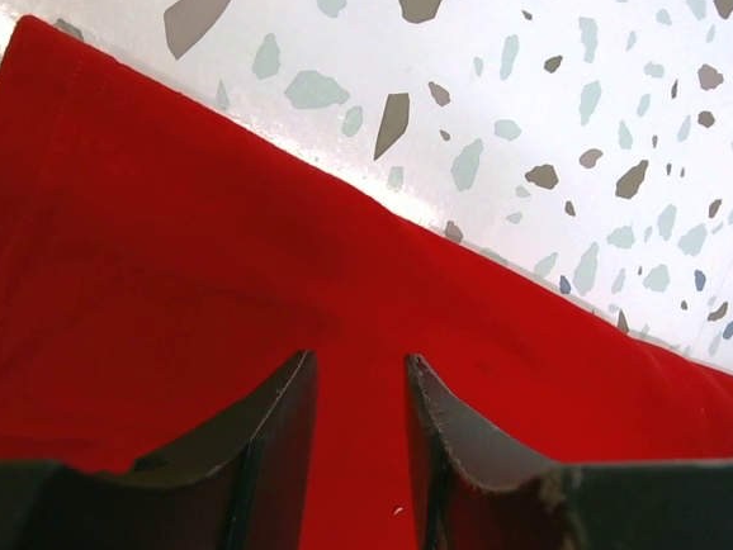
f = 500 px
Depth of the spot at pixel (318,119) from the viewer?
6.9 inches
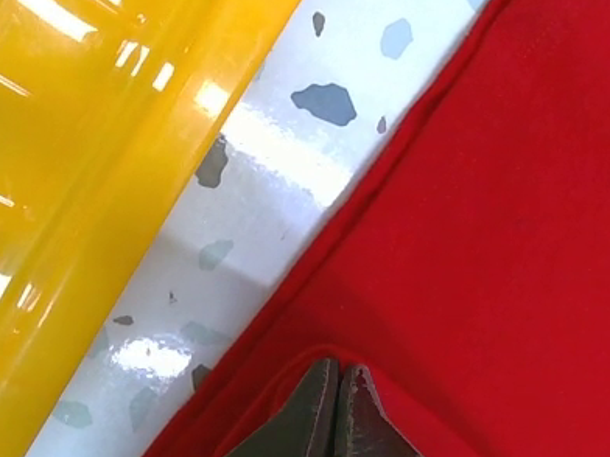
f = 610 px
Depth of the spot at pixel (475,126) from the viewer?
7.6 inches
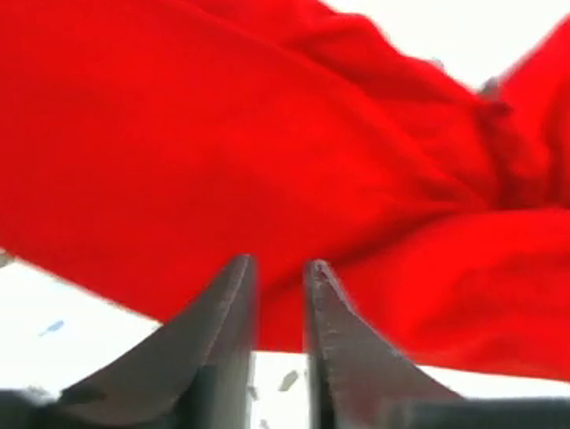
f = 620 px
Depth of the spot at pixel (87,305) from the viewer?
9.8 inches
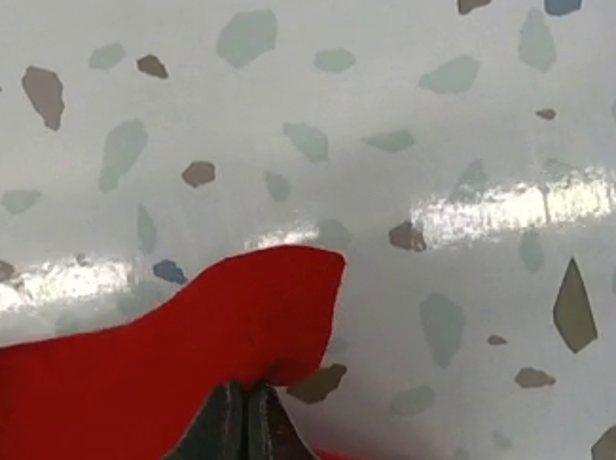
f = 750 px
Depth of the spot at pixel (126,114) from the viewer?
9.1 inches
